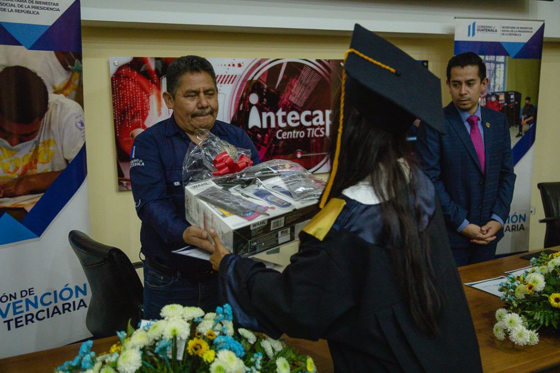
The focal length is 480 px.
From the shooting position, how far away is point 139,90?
3.21 m

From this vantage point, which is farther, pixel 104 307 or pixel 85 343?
pixel 104 307

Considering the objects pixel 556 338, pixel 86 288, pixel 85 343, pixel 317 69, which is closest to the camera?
pixel 85 343

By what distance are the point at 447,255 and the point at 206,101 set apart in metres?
1.18

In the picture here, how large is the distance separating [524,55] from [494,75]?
36 cm

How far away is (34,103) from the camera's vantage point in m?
2.62

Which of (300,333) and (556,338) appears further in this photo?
(556,338)

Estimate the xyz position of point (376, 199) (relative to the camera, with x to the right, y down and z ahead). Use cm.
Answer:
(22, 3, 111)

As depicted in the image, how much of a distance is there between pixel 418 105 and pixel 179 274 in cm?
130

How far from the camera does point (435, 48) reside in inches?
167

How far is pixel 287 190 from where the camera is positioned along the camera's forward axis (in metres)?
1.58

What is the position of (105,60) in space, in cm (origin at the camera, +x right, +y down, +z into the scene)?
(-113, -82, 313)

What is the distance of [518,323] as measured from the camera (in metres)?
1.58

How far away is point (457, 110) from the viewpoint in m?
3.00

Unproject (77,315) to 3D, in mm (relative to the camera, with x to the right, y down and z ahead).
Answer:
(-1226, 785, 2918)

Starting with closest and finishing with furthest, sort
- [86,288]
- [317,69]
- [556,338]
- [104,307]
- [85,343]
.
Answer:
[85,343], [556,338], [104,307], [86,288], [317,69]

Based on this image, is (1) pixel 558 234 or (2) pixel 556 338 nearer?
(2) pixel 556 338

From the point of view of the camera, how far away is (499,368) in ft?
4.73

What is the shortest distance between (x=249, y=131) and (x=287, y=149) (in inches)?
13.8

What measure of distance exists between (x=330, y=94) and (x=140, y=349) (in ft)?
10.2

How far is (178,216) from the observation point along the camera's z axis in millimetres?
1820

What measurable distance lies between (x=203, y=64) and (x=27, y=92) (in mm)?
1202

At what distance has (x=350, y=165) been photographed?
116 centimetres
